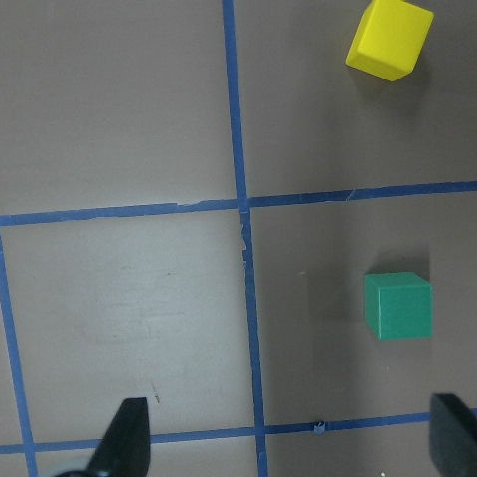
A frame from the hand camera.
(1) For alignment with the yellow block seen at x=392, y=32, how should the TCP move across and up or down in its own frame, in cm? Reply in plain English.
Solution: That's 10.1 cm to the right and 20.1 cm up.
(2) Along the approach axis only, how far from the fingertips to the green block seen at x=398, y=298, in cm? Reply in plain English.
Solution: The green block seen at x=398, y=298 is 25.1 cm ahead.
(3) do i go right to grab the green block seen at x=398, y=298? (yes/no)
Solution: yes
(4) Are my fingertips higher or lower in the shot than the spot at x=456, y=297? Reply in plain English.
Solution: In the shot, the fingertips appear lower than the spot at x=456, y=297.
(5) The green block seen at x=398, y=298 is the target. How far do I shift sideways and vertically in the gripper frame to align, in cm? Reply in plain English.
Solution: The sideways and vertical offset from the gripper's axis to the green block seen at x=398, y=298 is 11.8 cm to the right and 2.3 cm down.
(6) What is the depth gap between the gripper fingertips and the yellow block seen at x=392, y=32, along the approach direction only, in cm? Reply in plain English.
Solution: Still 23.7 cm.
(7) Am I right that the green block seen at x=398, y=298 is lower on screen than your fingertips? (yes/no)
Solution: No.
